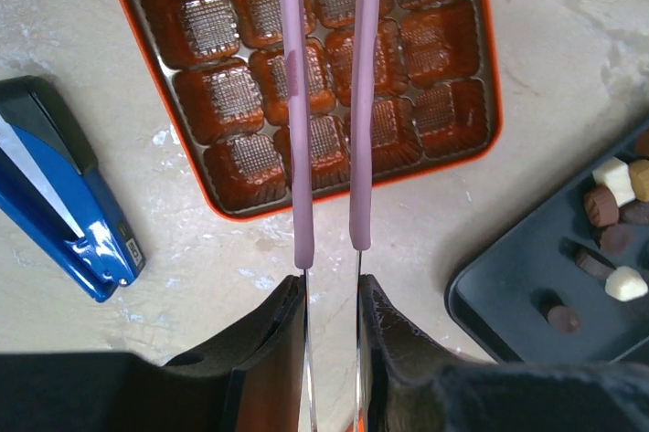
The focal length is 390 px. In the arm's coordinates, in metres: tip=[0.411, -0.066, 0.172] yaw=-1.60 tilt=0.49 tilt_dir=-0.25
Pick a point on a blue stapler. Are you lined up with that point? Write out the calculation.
Blue stapler: at (29, 160)
Spot straight below the gripper: (322, 200)
Error right in the picture ≈ -0.182 m
Error up in the picture ≈ 0.022 m
Picture right, in the arm's axes = (cos(yaw), sin(yaw)) = (cos(-1.60), sin(-1.60)) = (-0.029, -1.000)
Picture up, in the arm's axes = (-sin(yaw), cos(yaw)) = (1.000, -0.029)
Move = error right × picture right + error up × picture up = -0.182 × (-0.029, -1.000) + 0.022 × (1.000, -0.029) = (0.027, 0.181) m
New position = tip + move = (0.411, -0.066) + (0.027, 0.181) = (0.438, 0.115) m
Length of the move = √(0.027² + 0.181²) = 0.183 m
Lined up (within 0.02 m)? 0.183 ≥ 0.02, so no
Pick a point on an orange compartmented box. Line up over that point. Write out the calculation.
Orange compartmented box: at (207, 34)
Spot straight below the gripper: (322, 200)
Error right in the picture ≈ -0.068 m
Error up in the picture ≈ 0.097 m
Picture right, in the arm's axes = (cos(yaw), sin(yaw)) = (cos(-1.60), sin(-1.60)) = (-0.029, -1.000)
Picture up, in the arm's axes = (-sin(yaw), cos(yaw)) = (1.000, -0.029)
Move = error right × picture right + error up × picture up = -0.068 × (-0.029, -1.000) + 0.097 × (1.000, -0.029) = (0.099, 0.065) m
New position = tip + move = (0.411, -0.066) + (0.099, 0.065) = (0.510, -0.001) m
Length of the move = √(0.099² + 0.065²) = 0.118 m
Already lined up (within 0.02 m)? 0.118 ≥ 0.02, so no
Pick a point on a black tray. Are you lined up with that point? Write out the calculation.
Black tray: at (645, 331)
Spot straight below the gripper: (322, 200)
Error right in the picture ≈ 0.321 m
Error up in the picture ≈ -0.167 m
Picture right, in the arm's axes = (cos(yaw), sin(yaw)) = (cos(-1.60), sin(-1.60)) = (-0.029, -1.000)
Picture up, in the arm's axes = (-sin(yaw), cos(yaw)) = (1.000, -0.029)
Move = error right × picture right + error up × picture up = 0.321 × (-0.029, -1.000) + (-0.167) × (1.000, -0.029) = (-0.176, -0.316) m
New position = tip + move = (0.411, -0.066) + (-0.176, -0.316) = (0.235, -0.382) m
Length of the move = √((-0.176)² + (-0.316)²) = 0.362 m
Lined up (within 0.02 m)? 0.362 ≥ 0.02, so no
